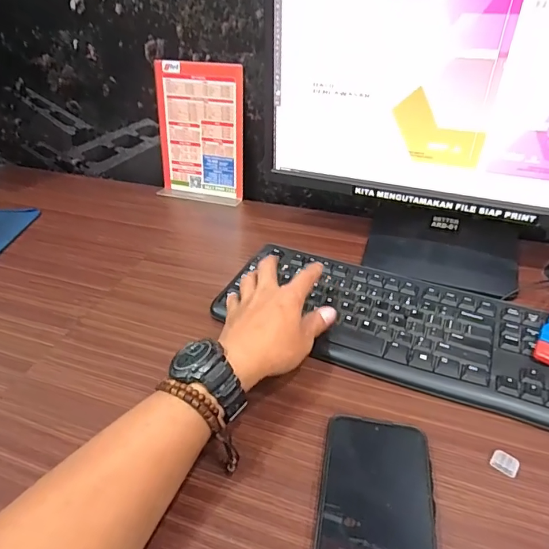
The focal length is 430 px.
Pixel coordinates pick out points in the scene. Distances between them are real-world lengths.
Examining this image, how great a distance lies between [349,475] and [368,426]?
0.047 meters

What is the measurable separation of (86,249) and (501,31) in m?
0.589

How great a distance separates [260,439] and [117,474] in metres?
0.134

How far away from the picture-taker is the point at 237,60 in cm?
63.7

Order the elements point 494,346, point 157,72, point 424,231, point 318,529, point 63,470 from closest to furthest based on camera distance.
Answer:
point 63,470 → point 318,529 → point 494,346 → point 424,231 → point 157,72

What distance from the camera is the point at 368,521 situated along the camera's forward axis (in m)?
0.307

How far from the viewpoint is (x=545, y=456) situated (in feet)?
1.156

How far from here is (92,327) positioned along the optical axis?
49.4cm

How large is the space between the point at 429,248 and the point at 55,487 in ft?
1.618

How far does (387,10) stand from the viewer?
456mm

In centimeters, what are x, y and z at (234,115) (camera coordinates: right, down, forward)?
(-6.3, -25.2, 67.3)

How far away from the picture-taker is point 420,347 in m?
0.429

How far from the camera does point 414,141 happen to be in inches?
20.31

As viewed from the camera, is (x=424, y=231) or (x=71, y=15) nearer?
(x=424, y=231)

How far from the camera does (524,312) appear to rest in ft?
1.534

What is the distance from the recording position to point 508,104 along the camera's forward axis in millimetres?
458

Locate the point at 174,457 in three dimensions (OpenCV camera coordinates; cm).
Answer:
(-6.7, 12.2, 29.1)

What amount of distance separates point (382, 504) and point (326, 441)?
6.4 centimetres

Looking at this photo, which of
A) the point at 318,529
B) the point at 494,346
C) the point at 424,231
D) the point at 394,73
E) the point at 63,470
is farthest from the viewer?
the point at 424,231

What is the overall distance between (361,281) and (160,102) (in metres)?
0.454

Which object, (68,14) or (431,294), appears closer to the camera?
(431,294)

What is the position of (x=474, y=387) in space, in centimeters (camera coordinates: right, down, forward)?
(18.1, 10.1, 39.5)

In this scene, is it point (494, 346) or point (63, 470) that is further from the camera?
point (494, 346)
